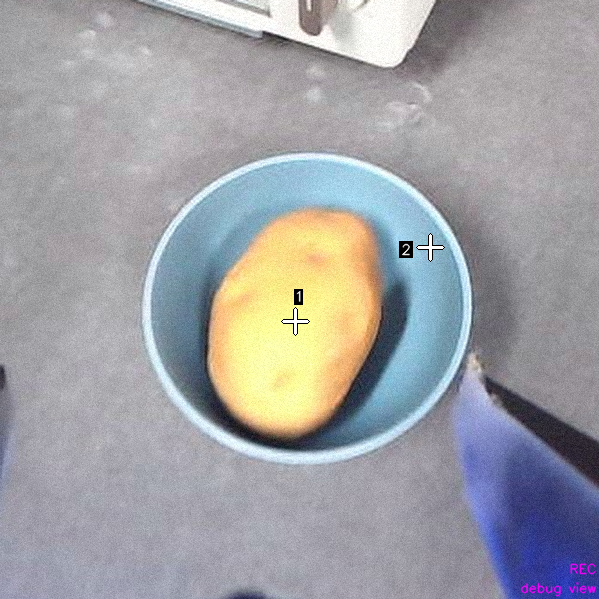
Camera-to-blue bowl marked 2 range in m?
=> 0.315 meters
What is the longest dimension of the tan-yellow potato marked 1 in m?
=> 0.093 meters
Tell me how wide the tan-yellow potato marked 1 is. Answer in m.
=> 0.062 meters
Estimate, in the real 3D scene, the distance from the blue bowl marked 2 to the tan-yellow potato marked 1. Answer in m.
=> 0.064 meters
